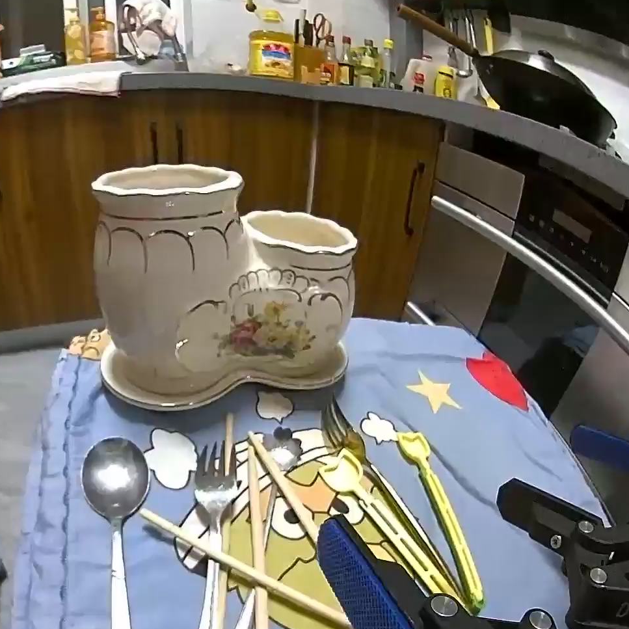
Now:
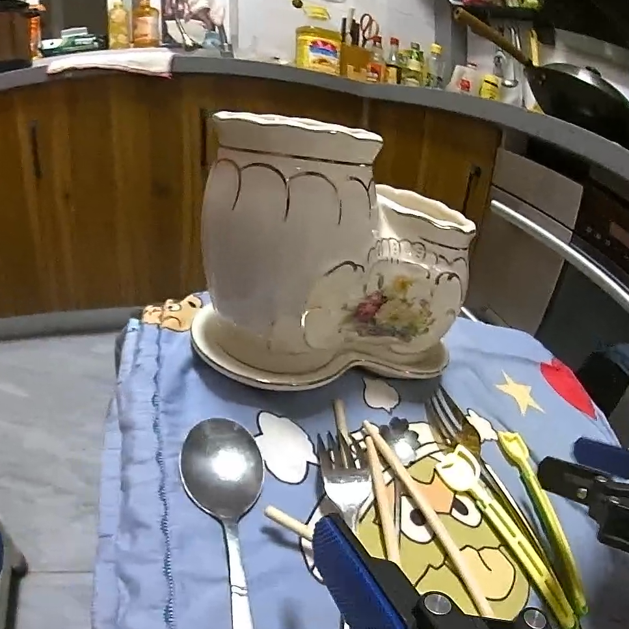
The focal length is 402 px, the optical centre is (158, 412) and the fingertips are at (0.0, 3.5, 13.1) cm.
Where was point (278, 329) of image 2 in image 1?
[159, 359]
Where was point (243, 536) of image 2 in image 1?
[127, 533]
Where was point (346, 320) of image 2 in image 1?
[222, 346]
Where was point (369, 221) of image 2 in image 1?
[229, 261]
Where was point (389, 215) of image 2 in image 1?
[259, 248]
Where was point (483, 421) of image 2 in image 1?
[384, 423]
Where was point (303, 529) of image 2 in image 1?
[173, 528]
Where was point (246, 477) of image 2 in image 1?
[129, 486]
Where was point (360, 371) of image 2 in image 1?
[253, 385]
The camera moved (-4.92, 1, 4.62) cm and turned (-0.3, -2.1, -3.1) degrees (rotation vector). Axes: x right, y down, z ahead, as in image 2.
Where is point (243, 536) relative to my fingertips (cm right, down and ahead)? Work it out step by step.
In image 1: (127, 533)
Lens distortion: small
With the camera's turn undone = (127, 533) rotated by (0.3, 2.1, 3.1) degrees = (135, 529)
Disparity in x = 135 - 243 = -108 px
Pixels from centre = 135 - 158 = -23 px
Depth = (focal length * move right - pixels from centre * move ahead) / disparity = (402 * (-4.92) - (-23) * 4.62) / (-108) = (-1977.84 - (-106.26)) / (-108) = -1871.58 / (-108) = 17.3 cm
Right of the camera ~ 3.9 cm
Down from the camera ~ 5.6 cm
Offset = (right, down, depth) - fingertips = (3.9, 5.6, 17.3) - (0.0, 3.5, 13.1) = (3.9, 2.1, 4.2) cm
Between the fingers? no
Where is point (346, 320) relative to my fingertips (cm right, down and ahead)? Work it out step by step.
In image 1: (222, 346)
Lens distortion: too large to triangulate
Depth by eye ~ 19.0 cm
Right of the camera ~ 9.8 cm
Down from the camera ~ -4.8 cm
Offset = (right, down, depth) - fingertips = (9.8, -4.8, 19.0) - (0.0, 3.5, 13.1) = (9.8, -8.3, 5.9) cm
Between the fingers? no
